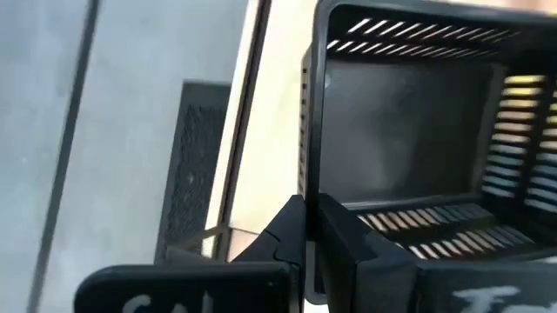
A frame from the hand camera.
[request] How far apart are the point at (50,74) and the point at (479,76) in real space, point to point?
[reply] 219cm.
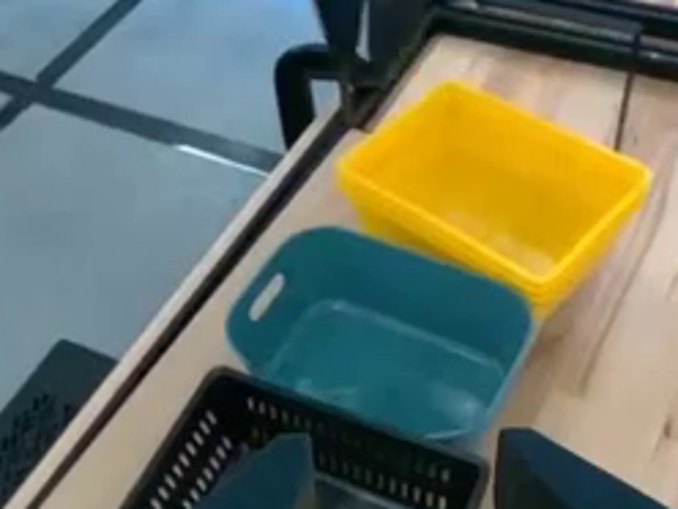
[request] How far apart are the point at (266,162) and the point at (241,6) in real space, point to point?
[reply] 68cm.
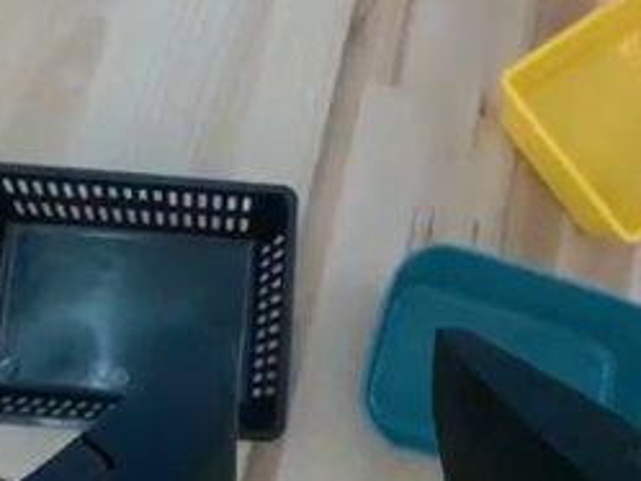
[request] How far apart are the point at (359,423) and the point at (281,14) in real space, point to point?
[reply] 23cm.
